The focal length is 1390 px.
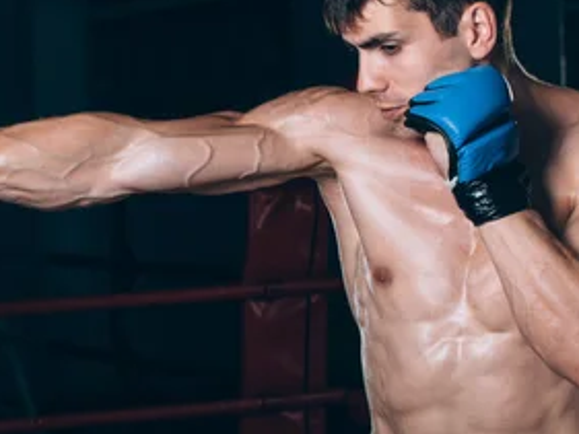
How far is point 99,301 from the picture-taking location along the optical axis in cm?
268

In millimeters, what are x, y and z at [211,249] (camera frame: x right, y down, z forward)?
(-454, 192, 8039)

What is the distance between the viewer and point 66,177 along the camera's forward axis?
1.84m

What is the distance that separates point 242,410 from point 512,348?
38.6 inches

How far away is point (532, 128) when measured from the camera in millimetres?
2023

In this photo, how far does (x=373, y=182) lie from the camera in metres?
2.01

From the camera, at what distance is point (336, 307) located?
21.0ft

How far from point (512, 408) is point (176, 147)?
0.58 metres

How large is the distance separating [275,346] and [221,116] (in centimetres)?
110

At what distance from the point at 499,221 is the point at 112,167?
1.75 feet

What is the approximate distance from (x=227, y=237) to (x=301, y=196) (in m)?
4.94

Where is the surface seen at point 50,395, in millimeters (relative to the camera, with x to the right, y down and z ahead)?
(-1183, 889, 6817)

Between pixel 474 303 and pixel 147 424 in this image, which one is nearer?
pixel 474 303

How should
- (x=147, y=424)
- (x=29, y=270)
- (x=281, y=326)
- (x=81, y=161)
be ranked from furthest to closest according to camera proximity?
(x=29, y=270) > (x=147, y=424) > (x=281, y=326) > (x=81, y=161)

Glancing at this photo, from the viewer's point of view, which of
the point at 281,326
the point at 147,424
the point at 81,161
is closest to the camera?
the point at 81,161

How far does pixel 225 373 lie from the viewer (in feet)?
13.8

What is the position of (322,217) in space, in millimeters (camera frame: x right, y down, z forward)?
(72, 0, 3067)

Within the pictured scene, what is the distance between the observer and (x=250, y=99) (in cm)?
807

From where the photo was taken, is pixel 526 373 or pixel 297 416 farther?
pixel 297 416

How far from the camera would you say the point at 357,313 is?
2080 millimetres

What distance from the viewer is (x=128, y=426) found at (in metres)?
5.82

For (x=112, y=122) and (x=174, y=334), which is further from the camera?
(x=174, y=334)

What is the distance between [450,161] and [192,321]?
6314mm
